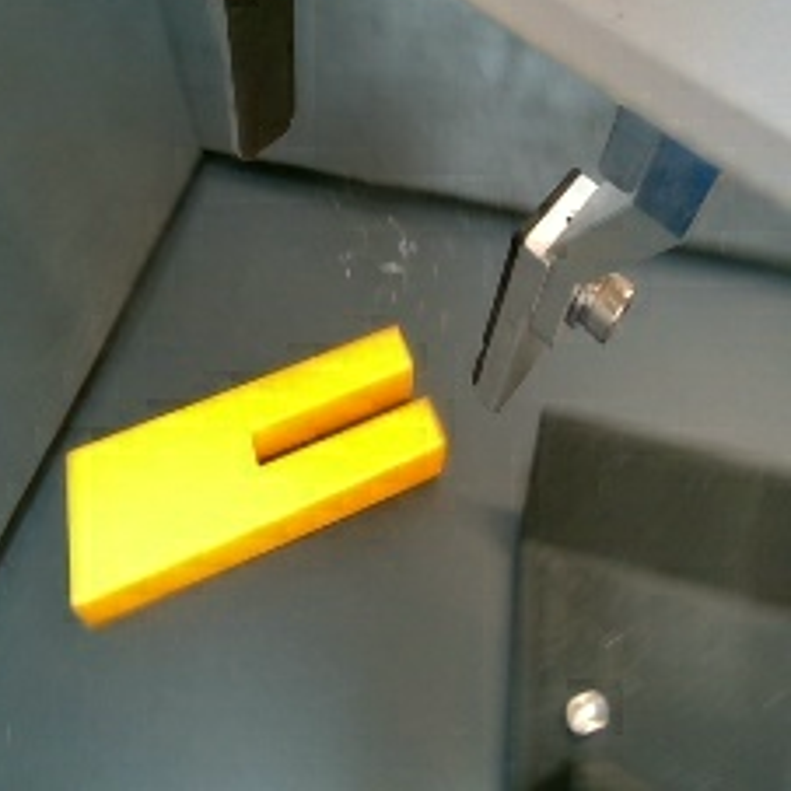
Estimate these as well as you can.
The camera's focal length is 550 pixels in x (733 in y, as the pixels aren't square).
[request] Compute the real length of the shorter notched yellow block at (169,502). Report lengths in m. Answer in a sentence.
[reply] The maximum extent of the shorter notched yellow block at (169,502) is roughly 0.148m.
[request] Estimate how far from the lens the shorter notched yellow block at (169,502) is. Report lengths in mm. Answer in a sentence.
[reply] In camera coordinates, the shorter notched yellow block at (169,502) has a depth of 217mm.
